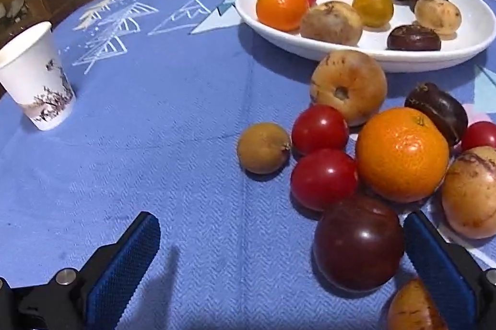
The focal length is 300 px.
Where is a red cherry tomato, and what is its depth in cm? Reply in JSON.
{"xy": [325, 177], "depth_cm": 12.8}
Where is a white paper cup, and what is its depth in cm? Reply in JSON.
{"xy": [37, 84], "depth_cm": 18.6}
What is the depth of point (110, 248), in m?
0.080
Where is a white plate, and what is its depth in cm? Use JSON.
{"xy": [477, 32], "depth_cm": 22.1}
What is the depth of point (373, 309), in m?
0.107
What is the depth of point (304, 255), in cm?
13.0
